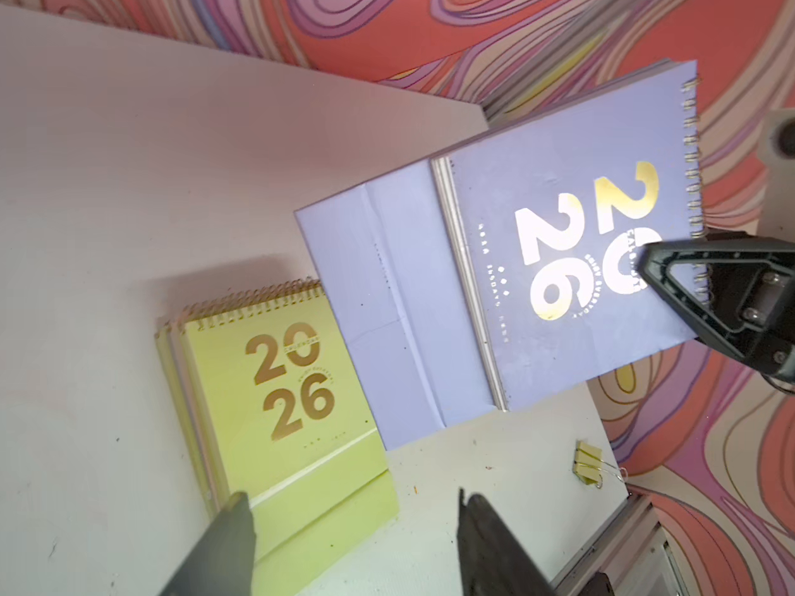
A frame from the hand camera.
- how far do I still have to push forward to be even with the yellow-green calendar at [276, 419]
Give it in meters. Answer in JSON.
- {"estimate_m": 0.199}
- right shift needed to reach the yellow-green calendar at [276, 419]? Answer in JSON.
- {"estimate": false}
